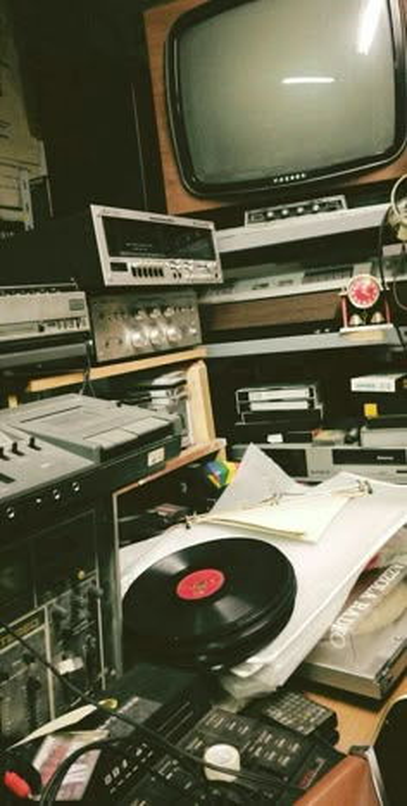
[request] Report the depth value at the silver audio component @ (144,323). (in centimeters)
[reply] Somewhere near 241.0 centimeters.
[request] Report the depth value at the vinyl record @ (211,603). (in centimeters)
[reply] Somewhere near 170.0 centimeters.
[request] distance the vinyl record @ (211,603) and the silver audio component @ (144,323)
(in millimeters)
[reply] Estimated: 921 millimeters.
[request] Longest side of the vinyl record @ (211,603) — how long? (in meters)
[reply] around 0.314 meters
